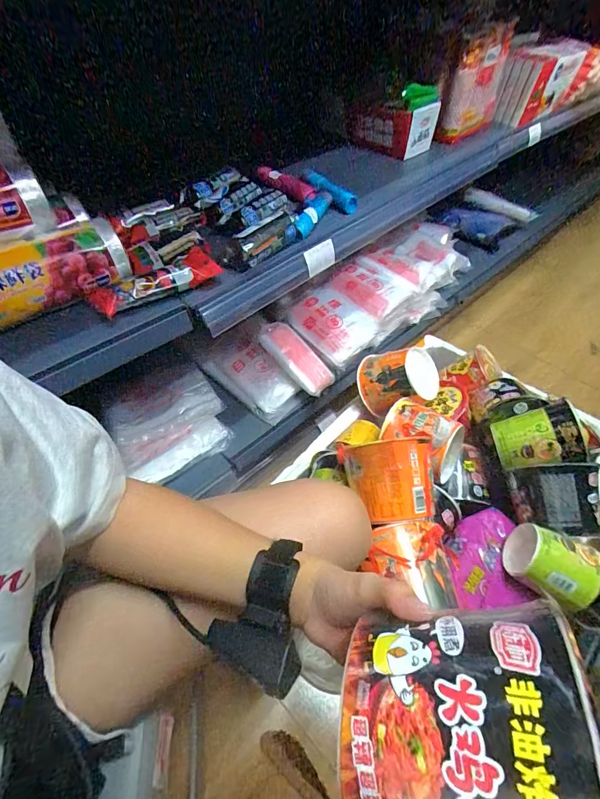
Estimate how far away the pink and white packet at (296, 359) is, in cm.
90.4
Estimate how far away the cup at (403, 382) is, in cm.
76.0
